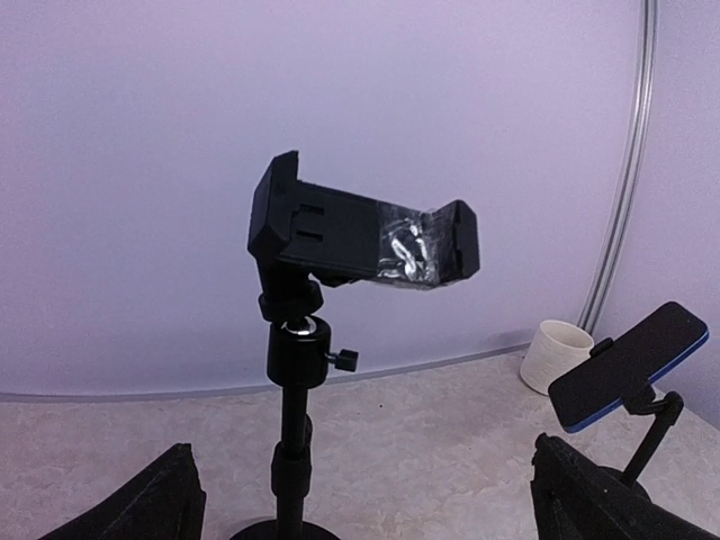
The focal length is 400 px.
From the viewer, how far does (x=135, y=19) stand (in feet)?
0.957

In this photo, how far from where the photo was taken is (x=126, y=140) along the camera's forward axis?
13.12 inches

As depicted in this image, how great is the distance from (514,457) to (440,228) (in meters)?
0.377

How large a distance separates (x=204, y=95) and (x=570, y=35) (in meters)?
0.558

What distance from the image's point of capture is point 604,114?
592 millimetres

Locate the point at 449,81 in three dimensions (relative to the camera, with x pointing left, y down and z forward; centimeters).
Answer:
(-11.1, -23.8, 45.3)

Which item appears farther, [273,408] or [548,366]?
[548,366]

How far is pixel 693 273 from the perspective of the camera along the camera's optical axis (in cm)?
55.8

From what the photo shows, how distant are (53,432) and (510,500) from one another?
0.481 metres

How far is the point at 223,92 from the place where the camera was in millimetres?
358

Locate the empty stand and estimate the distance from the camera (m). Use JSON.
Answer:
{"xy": [296, 371], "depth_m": 0.167}

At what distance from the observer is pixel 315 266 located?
119 mm

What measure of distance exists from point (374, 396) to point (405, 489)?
152 mm

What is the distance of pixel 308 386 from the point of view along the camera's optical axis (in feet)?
0.564

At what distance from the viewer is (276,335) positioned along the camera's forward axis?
167mm

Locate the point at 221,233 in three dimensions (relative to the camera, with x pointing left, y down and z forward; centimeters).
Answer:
(15.0, -4.0, 40.9)

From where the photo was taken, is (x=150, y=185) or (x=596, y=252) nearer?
(x=150, y=185)

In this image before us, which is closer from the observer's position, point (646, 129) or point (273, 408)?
point (273, 408)
